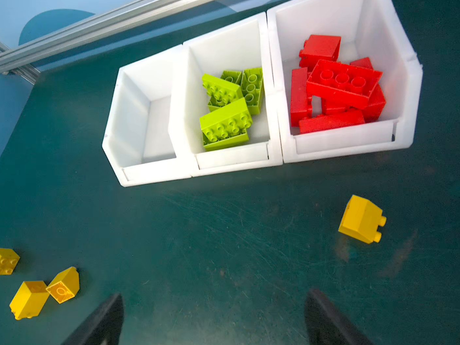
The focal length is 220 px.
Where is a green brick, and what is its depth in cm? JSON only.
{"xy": [253, 75], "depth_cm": 32.4}
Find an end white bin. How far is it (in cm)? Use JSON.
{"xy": [362, 19], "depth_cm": 26.8}
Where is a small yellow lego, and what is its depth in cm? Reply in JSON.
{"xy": [30, 299], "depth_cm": 34.3}
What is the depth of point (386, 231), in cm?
22.6
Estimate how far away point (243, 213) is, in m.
0.289
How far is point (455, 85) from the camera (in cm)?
24.6
